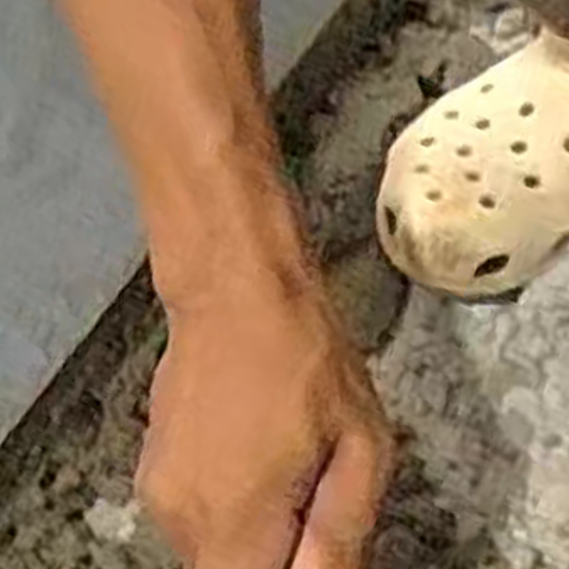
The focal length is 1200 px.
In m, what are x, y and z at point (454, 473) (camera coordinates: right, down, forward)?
(0.074, 0.082, 0.515)

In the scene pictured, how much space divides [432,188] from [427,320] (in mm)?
63

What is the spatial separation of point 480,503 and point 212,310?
0.604ft

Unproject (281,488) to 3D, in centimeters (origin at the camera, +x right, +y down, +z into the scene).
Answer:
(-0.1, 6.1, 35.3)

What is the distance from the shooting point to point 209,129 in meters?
0.390

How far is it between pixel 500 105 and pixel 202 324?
254 millimetres

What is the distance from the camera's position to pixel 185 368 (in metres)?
0.383

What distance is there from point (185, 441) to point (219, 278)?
5.5cm

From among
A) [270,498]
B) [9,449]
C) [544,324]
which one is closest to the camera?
[270,498]

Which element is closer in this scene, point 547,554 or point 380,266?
point 547,554

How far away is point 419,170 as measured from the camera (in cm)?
55.8

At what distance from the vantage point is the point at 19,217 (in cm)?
54.2

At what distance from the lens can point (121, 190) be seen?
0.543 m

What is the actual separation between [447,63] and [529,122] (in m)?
0.085

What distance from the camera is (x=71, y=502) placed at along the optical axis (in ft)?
1.647

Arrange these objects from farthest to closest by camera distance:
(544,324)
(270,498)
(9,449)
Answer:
1. (544,324)
2. (9,449)
3. (270,498)

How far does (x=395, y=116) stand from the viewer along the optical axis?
1.982 feet

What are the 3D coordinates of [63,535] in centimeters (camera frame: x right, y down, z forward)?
(-9.3, 10.6, 49.6)

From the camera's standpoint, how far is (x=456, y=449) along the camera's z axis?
1.714 feet

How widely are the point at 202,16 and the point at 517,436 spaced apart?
23.8cm

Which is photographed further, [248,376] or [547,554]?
[547,554]

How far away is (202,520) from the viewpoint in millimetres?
349
